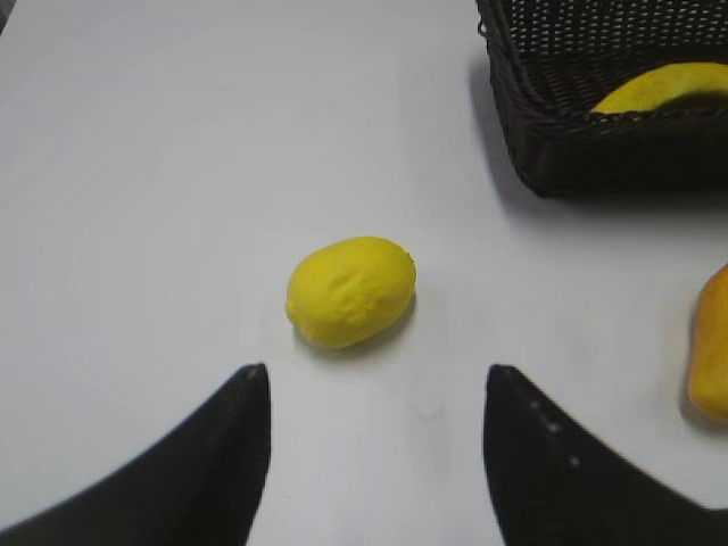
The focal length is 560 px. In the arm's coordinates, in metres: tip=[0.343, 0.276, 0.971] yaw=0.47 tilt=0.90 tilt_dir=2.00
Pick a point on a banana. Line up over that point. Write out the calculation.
Banana: pixel (664, 89)
Going straight down, the gripper lands at: (350, 523)
Error right in the image ≈ 0.218 m
Error up in the image ≈ 0.282 m
Image right, in the arm's axes = (cos(yaw), sin(yaw)) = (cos(0.47), sin(0.47)) = (0.892, 0.453)
Image up, in the arm's axes = (-sin(yaw), cos(yaw)) = (-0.453, 0.892)
Move = error right * image right + error up * image up = 0.218 * (0.892, 0.453) + 0.282 * (-0.453, 0.892) = (0.067, 0.350) m
Target = tip + move = (0.343, 0.276) + (0.067, 0.350) = (0.410, 0.626) m
Distance to move = sqrt(0.067^2 + 0.350^2) = 0.356 m
Lined up before the move (within 0.02 m)? 0.356 >= 0.02, so no
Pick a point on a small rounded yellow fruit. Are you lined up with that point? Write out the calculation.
Small rounded yellow fruit: pixel (350, 291)
Going straight down, the gripper lands at: (350, 523)
Error right in the image ≈ -0.004 m
Error up in the image ≈ 0.115 m
Image right, in the arm's axes = (cos(yaw), sin(yaw)) = (cos(0.47), sin(0.47)) = (0.892, 0.453)
Image up, in the arm's axes = (-sin(yaw), cos(yaw)) = (-0.453, 0.892)
Move = error right * image right + error up * image up = -0.004 * (0.892, 0.453) + 0.115 * (-0.453, 0.892) = (-0.056, 0.101) m
Target = tip + move = (0.343, 0.276) + (-0.056, 0.101) = (0.287, 0.377) m
Distance to move = sqrt((-0.056)^2 + 0.101^2) = 0.115 m
Lined up (within 0.02 m)? 0.115 >= 0.02, so no
